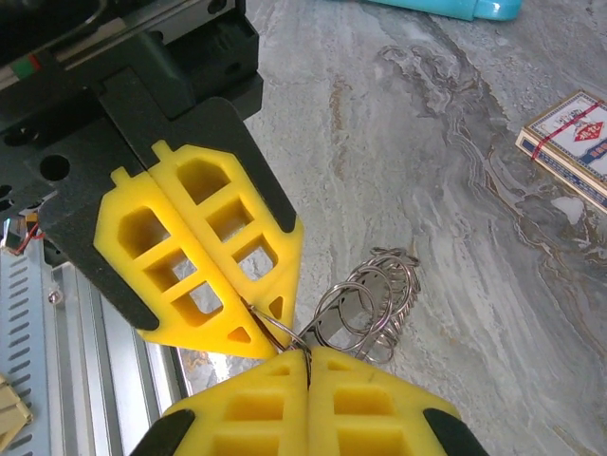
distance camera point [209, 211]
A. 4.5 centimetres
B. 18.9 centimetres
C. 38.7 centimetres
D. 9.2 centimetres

D. 9.2 centimetres

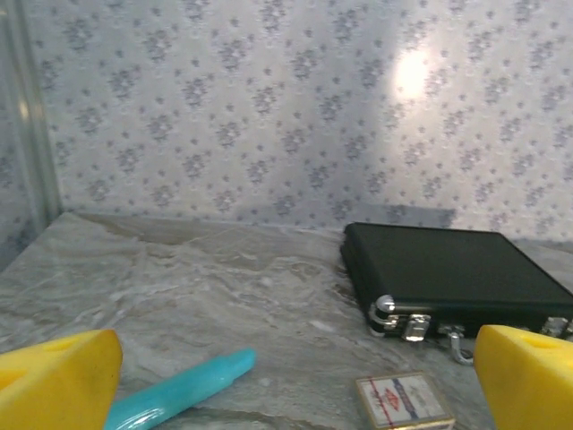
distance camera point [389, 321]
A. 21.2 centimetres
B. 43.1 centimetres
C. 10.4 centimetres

B. 43.1 centimetres

